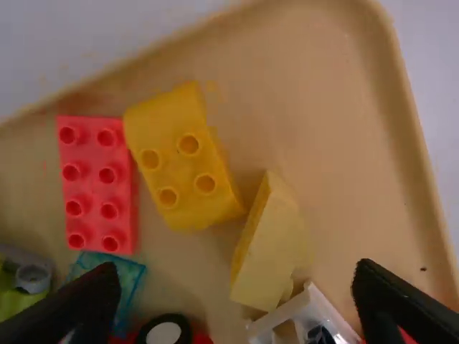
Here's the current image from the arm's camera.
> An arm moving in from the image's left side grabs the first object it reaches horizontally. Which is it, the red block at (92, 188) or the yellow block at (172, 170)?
the red block
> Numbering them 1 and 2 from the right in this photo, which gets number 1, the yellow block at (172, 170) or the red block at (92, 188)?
the yellow block
